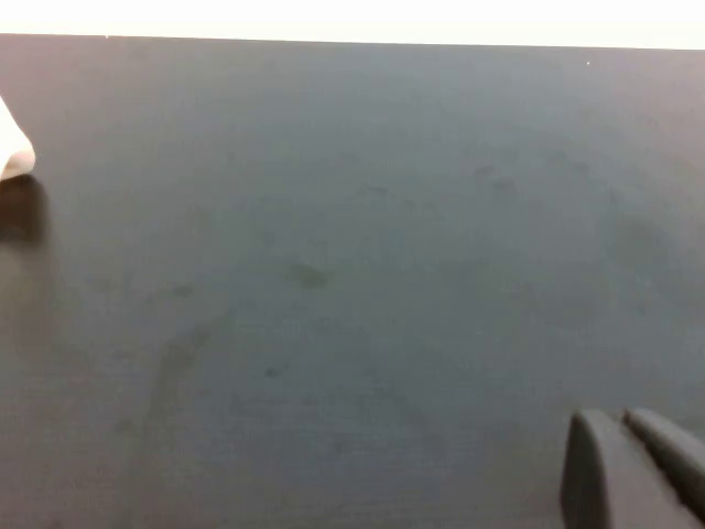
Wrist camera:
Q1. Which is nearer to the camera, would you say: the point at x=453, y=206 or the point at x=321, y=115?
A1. The point at x=453, y=206

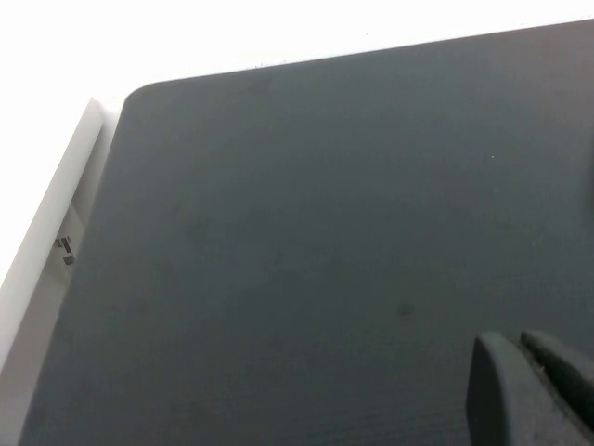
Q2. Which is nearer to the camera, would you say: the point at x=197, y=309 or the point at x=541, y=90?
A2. The point at x=197, y=309

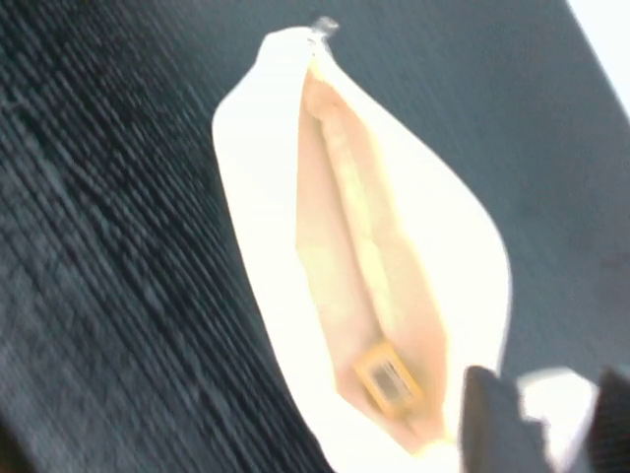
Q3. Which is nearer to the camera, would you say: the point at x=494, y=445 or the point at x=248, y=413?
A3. The point at x=494, y=445

